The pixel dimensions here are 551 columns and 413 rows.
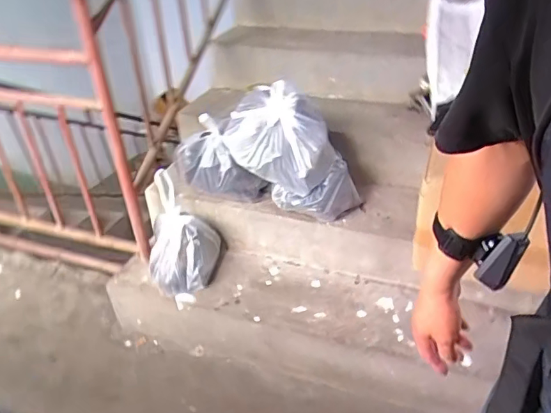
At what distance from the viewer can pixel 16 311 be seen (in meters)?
1.699

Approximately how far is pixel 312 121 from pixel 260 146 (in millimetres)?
173

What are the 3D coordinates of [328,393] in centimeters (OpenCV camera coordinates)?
(15.2, 53.3, 138.8)

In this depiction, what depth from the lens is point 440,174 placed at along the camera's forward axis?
3.782ft

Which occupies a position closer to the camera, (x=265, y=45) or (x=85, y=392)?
(x=85, y=392)

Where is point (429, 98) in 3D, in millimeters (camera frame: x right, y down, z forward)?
(533, -374, 1690)

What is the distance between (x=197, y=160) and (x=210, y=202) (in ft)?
0.464

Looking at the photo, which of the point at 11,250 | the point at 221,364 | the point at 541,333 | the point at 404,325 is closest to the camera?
the point at 541,333

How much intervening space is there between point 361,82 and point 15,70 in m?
1.413

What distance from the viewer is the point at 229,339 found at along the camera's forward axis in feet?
4.832

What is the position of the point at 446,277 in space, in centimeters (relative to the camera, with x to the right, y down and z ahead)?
(21.2, 8.8, 60.5)

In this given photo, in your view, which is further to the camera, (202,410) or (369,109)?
(369,109)

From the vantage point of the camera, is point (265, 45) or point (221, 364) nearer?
point (221, 364)

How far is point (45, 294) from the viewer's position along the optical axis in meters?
1.780

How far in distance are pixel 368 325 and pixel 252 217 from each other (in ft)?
1.595

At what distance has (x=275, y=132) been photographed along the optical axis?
1.434 m

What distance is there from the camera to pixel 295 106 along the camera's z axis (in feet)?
4.668

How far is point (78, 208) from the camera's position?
8.906ft

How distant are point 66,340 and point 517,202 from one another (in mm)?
1517

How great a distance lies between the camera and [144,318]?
1592mm

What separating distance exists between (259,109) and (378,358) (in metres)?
0.775

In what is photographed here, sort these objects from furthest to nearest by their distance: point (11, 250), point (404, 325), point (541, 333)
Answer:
point (11, 250)
point (404, 325)
point (541, 333)

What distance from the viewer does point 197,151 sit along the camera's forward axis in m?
1.524
